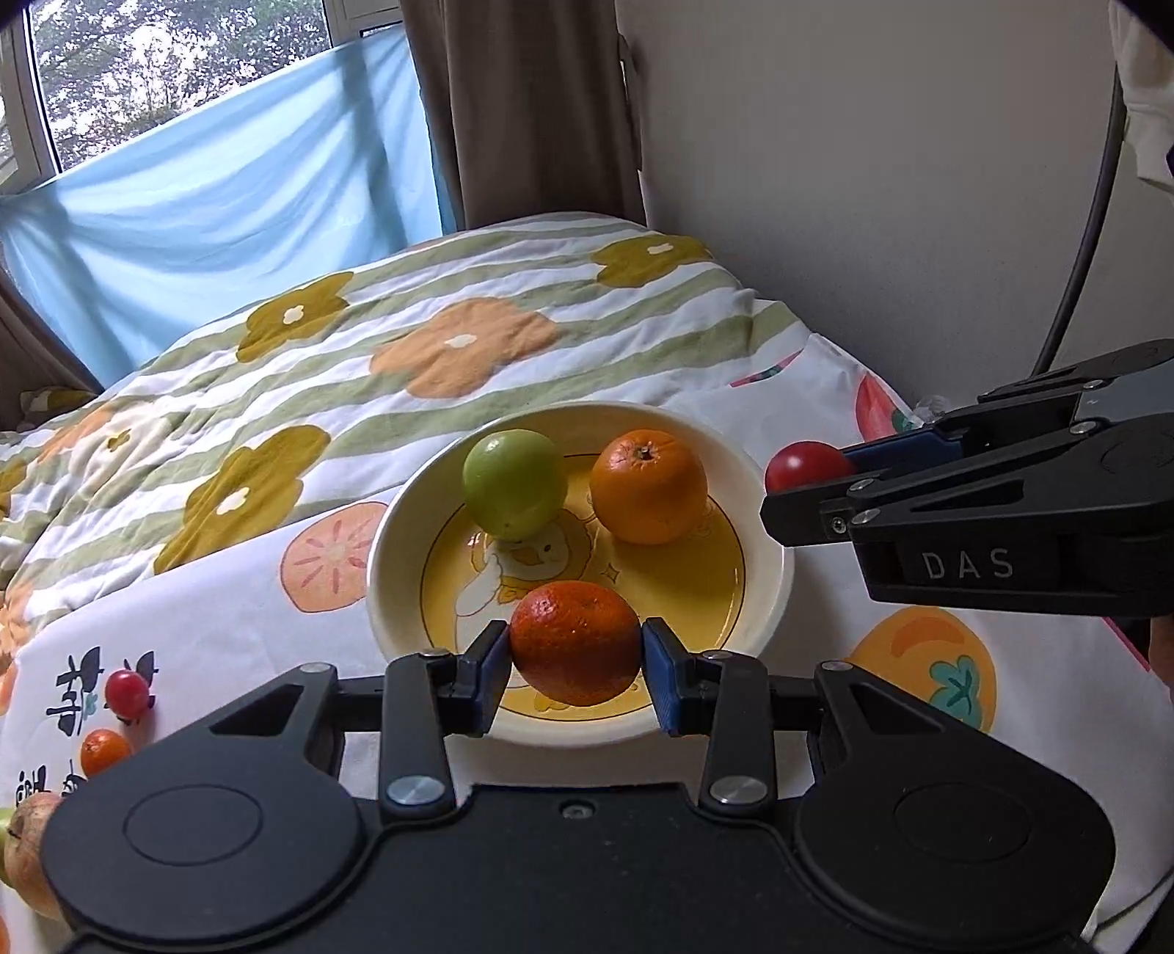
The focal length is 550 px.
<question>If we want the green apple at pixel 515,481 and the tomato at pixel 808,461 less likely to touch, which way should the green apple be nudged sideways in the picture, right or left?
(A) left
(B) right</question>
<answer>A</answer>
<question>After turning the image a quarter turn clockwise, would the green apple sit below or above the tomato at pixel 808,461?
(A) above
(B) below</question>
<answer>A</answer>
